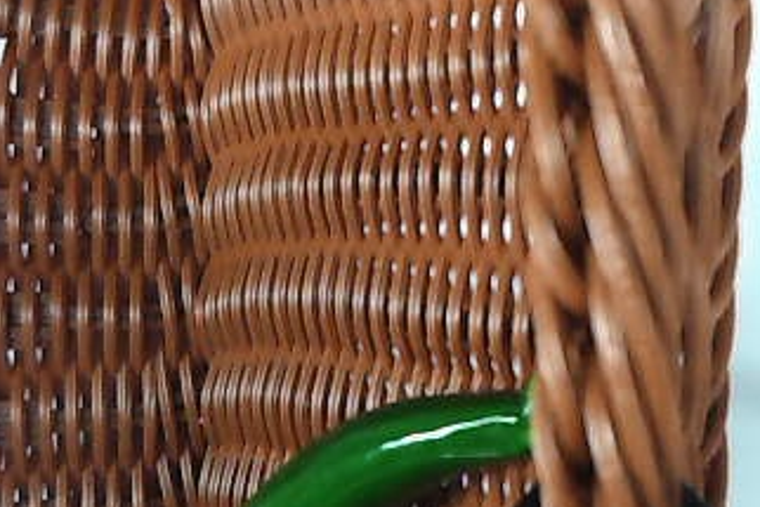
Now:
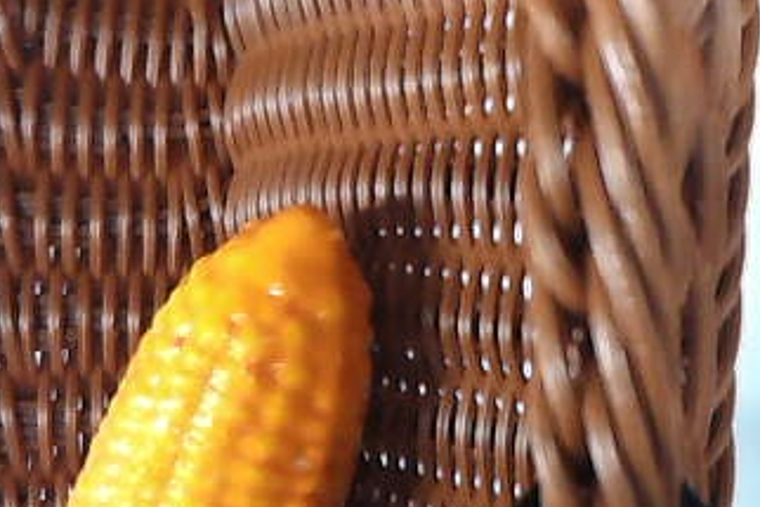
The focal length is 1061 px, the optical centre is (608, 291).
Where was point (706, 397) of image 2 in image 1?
moved
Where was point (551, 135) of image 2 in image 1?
moved
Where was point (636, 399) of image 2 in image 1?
moved
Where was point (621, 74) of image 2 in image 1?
moved
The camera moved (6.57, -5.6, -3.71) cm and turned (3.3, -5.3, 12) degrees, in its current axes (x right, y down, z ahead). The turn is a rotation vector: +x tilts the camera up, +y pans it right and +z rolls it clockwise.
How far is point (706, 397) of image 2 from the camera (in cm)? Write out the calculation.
Same point in image 1: it moved, so can't triangulate
Depth by eye ≈ 12.4 cm
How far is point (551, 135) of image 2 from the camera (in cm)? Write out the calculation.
Same point in image 1: it moved, so can't triangulate
Depth by eye ≈ 10.3 cm
